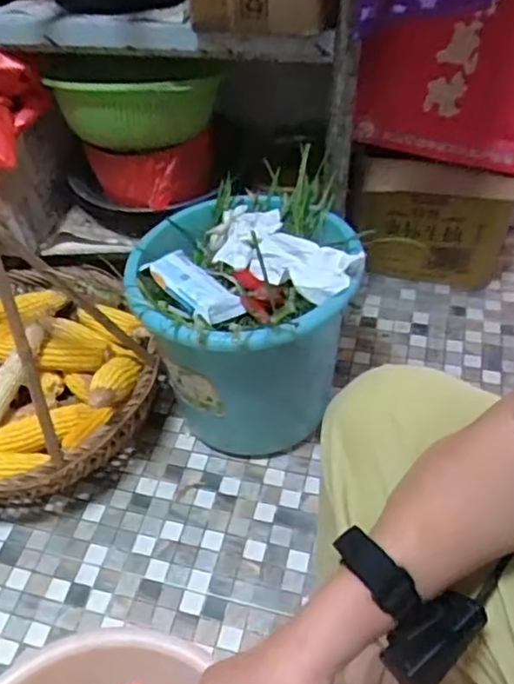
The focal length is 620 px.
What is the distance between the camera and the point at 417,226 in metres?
1.122

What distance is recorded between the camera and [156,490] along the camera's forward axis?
88.7 centimetres

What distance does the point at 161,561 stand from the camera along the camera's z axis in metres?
0.813

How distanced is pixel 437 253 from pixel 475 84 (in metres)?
0.275

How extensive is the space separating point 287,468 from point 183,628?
271 mm

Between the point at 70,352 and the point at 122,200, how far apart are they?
0.349 metres

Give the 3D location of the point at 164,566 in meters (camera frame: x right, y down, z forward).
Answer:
(-0.123, 0.300, 0.809)

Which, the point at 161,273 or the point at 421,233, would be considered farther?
the point at 421,233

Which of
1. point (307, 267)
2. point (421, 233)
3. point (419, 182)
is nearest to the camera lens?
point (307, 267)

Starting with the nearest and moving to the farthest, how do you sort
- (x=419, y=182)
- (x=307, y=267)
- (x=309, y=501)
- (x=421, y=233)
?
(x=307, y=267)
(x=309, y=501)
(x=419, y=182)
(x=421, y=233)

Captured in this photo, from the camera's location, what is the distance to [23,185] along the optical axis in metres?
1.078

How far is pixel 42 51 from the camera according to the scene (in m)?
0.903

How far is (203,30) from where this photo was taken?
0.833 m

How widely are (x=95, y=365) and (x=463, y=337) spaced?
0.616m

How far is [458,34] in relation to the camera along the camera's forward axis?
3.043 feet

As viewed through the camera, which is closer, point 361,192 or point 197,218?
point 197,218

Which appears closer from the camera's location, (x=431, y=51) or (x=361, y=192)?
(x=431, y=51)

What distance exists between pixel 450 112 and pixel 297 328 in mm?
519

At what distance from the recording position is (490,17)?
935 mm

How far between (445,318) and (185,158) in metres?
0.537

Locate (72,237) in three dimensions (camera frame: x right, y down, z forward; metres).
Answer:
(-0.334, -0.188, 1.119)

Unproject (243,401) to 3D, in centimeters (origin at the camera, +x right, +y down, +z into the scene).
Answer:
(-1.8, 8.0, 83.2)

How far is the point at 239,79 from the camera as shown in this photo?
93.7 cm
